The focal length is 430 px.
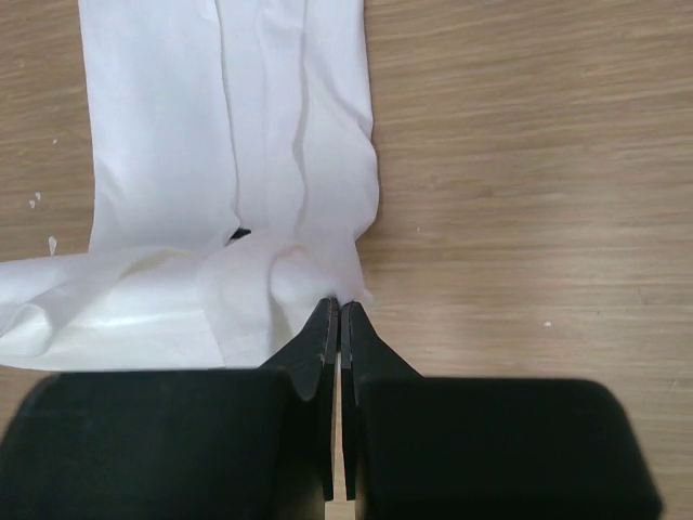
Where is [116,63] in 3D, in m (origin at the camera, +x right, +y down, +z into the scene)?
(-0.184, -0.155, 0.332)

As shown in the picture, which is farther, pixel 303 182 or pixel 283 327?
pixel 303 182

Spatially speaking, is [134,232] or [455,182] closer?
[455,182]

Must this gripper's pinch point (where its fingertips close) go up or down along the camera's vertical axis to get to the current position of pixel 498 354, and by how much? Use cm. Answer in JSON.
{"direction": "down", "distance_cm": 4.5}

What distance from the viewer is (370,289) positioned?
0.297 meters

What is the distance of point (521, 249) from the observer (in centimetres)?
26.8

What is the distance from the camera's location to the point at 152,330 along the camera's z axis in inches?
7.89

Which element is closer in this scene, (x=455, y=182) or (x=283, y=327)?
(x=283, y=327)

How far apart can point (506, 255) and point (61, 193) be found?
36.5 centimetres

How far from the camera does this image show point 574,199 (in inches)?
10.08

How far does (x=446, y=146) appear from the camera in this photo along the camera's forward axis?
273 mm

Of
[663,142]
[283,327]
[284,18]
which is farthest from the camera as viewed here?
[284,18]

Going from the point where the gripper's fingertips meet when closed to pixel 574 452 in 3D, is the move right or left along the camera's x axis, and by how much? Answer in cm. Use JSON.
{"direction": "right", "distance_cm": 2.0}

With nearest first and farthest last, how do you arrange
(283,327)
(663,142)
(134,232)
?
(283,327) → (663,142) → (134,232)

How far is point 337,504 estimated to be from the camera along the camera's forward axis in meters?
0.101

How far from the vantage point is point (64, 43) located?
1.130 feet

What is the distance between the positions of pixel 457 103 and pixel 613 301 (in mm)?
156

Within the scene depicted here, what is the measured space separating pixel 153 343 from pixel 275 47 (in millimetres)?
216

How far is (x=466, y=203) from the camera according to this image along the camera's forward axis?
274 mm

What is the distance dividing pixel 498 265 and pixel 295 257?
148 mm

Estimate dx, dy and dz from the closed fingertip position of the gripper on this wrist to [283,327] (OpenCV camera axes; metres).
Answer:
(-0.026, 0.012, 0.038)

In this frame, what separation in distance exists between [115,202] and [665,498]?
44.4cm

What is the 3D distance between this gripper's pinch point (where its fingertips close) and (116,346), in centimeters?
12.6

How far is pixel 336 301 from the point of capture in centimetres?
14.8

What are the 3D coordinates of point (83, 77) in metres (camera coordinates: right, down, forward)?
(-0.216, -0.149, 0.343)

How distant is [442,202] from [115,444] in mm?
264

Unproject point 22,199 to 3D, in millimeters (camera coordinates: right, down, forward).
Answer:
(-292, -53, 376)
